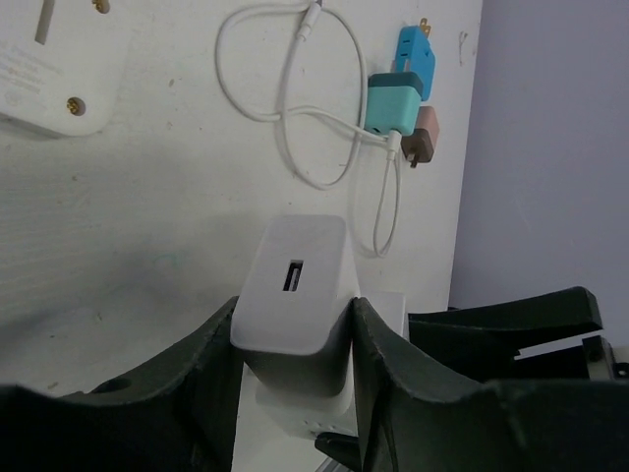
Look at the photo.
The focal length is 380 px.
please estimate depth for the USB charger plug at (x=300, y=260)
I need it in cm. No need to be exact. about 13 centimetres
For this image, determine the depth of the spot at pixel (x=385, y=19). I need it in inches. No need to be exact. about 13 inches
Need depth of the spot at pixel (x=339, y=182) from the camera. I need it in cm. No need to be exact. about 30 centimetres
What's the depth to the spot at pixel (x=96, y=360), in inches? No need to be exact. about 6 inches
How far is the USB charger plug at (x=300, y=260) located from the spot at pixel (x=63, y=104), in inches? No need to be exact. about 4 inches
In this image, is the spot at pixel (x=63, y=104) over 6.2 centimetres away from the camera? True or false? true
